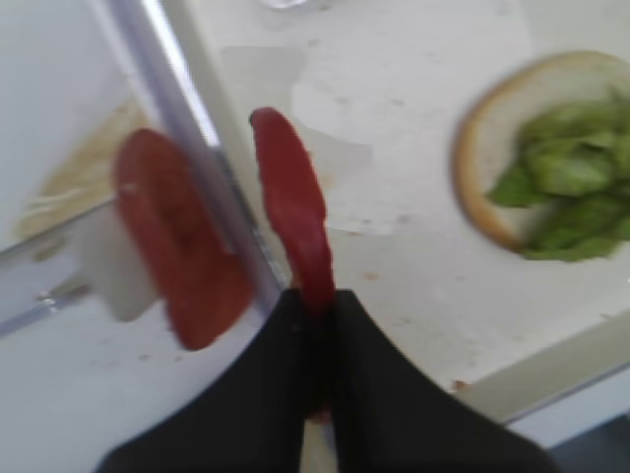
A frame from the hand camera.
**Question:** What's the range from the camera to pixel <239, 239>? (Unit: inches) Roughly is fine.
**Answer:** 8 inches

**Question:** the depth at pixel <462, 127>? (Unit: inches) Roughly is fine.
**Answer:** 8 inches

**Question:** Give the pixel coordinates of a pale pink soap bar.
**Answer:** not in view

